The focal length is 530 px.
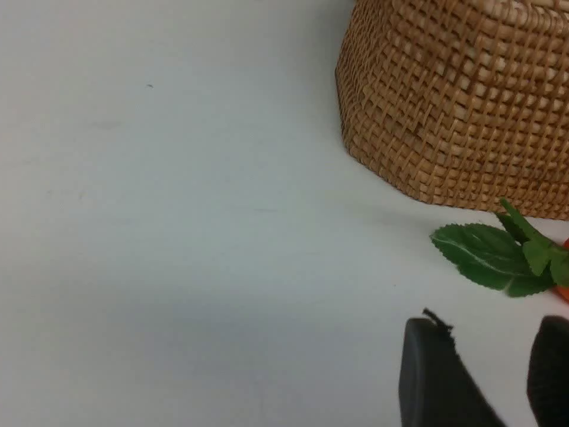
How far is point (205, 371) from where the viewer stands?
20.3 cm

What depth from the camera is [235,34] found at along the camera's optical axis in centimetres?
39.2

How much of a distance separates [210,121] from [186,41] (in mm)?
89

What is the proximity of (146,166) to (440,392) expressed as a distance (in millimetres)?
220

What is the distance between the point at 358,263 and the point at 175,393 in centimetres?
10.8

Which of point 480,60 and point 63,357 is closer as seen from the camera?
point 63,357

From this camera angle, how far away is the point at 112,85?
315mm

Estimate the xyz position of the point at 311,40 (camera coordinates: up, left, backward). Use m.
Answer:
(0.132, -0.021, -0.411)

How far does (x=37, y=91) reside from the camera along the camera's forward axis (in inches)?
11.67

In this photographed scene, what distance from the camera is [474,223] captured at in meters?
0.298

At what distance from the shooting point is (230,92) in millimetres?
339

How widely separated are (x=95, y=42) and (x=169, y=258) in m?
0.182

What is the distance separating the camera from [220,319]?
0.220 metres

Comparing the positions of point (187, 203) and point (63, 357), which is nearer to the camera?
point (63, 357)

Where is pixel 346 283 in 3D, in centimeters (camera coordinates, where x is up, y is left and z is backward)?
(-3.3, -2.9, -25.0)

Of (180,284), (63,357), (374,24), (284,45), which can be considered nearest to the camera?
(63,357)

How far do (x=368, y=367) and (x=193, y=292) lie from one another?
0.080m

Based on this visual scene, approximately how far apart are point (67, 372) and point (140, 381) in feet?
0.085

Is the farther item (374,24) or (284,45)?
(284,45)

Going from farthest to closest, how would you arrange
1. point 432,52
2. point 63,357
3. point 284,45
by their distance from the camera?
1. point 284,45
2. point 432,52
3. point 63,357

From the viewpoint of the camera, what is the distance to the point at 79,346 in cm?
19.9

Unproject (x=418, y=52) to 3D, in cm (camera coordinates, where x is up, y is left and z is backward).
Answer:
(7.9, -6.6, -26.6)

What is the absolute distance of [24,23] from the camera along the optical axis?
0.341 m
